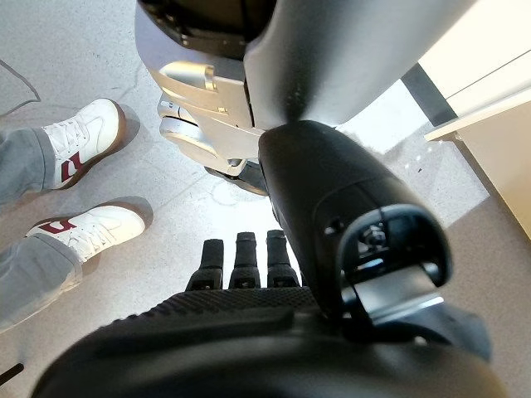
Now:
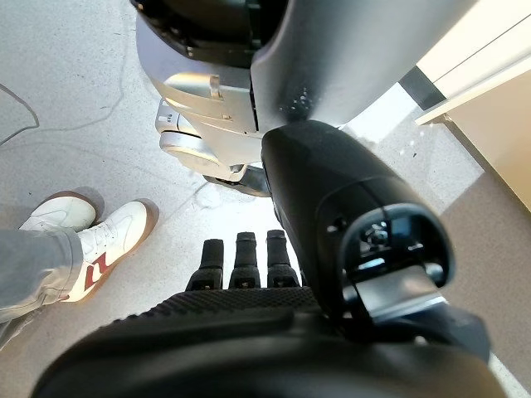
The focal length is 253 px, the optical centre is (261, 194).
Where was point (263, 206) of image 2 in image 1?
[262, 204]
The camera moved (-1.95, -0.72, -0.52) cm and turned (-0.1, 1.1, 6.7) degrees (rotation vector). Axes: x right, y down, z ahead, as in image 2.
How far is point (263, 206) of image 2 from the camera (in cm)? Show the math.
Same point in image 1: (262, 204)
Lens distortion: small
Corrected for the turn = (262, 204) rotated by (0.1, -1.1, -6.7) degrees = (258, 204)
Disparity in x = 258 - 263 = -5 px, too small to triangulate
Estimated depth: about 81.2 cm
